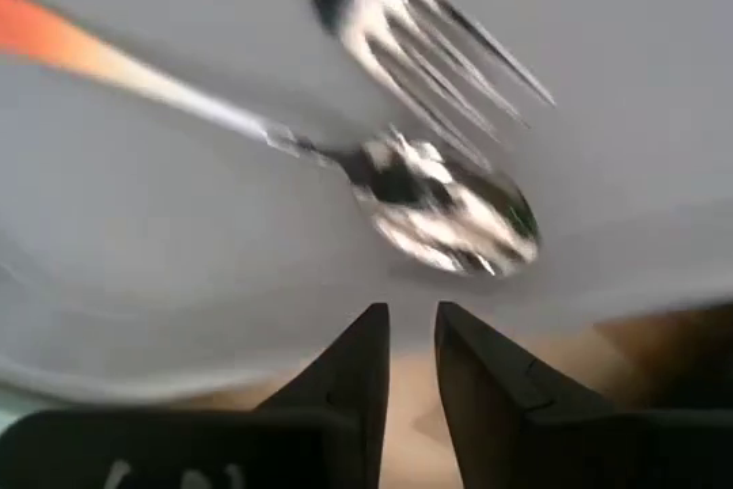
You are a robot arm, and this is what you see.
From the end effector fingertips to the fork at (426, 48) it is 7.2 cm.
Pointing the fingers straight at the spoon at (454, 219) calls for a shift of 1.3 cm right and 1.9 cm up.
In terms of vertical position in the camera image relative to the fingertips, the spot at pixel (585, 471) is further down.
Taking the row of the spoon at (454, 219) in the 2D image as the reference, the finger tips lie below it.
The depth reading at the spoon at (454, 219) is 12.7 cm.
